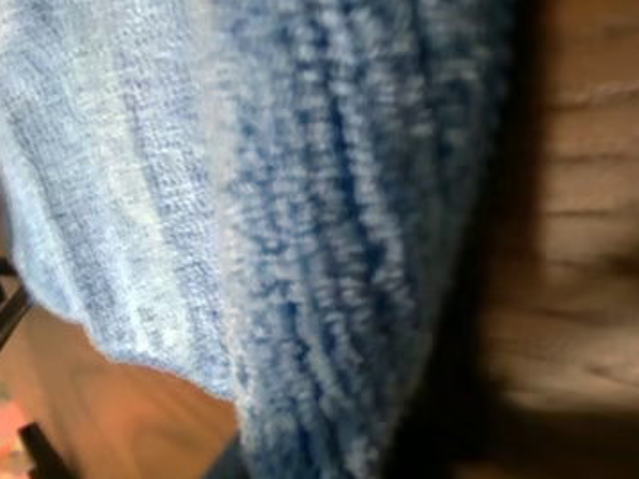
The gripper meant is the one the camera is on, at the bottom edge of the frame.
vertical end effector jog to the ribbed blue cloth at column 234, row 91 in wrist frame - Up 6.2 centimetres.
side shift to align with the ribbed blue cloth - Left 0.8 centimetres.
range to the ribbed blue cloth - 6.0 centimetres.
